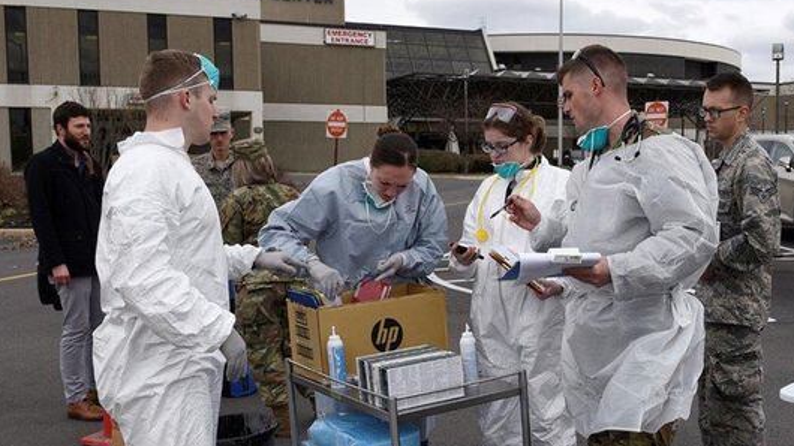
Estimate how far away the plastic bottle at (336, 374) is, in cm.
405.5
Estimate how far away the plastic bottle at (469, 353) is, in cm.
414.5
